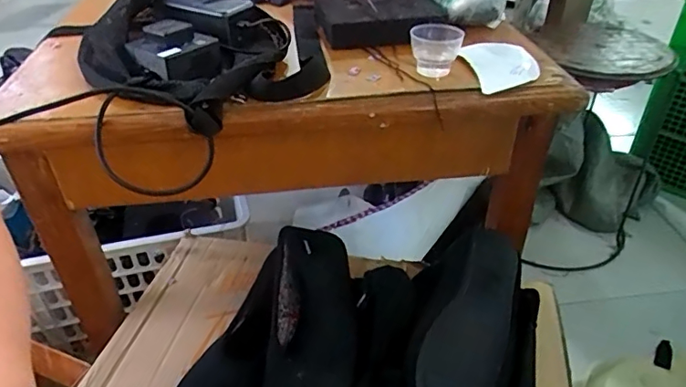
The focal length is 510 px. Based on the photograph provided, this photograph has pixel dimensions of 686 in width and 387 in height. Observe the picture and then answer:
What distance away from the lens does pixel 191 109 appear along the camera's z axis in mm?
469

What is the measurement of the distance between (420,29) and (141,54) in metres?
0.296

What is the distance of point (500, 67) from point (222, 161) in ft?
1.061

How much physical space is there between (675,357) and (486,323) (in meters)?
0.633

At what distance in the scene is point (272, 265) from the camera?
0.599 meters

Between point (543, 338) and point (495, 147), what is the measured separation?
22.8 cm

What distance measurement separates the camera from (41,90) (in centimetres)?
67.7

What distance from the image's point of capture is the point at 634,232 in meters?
1.195

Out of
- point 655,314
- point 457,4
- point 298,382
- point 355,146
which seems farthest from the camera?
point 655,314

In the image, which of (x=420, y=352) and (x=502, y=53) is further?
(x=502, y=53)

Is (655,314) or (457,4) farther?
(655,314)

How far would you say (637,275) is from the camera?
109.0 centimetres

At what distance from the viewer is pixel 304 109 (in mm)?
509

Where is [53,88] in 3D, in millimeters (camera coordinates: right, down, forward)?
(-379, -138, 672)

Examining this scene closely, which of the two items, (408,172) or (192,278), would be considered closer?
(408,172)

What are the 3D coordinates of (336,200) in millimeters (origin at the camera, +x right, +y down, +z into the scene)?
(-16, 16, 1195)

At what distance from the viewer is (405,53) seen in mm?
578

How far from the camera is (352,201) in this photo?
3.762ft

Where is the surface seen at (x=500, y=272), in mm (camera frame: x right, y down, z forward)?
(176, 88, 574)

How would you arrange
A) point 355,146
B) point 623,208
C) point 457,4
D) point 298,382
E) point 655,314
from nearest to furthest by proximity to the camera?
point 298,382
point 355,146
point 457,4
point 655,314
point 623,208

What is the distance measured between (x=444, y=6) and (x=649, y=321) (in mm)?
771

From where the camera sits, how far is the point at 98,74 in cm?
54.1

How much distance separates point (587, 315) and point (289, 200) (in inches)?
28.90
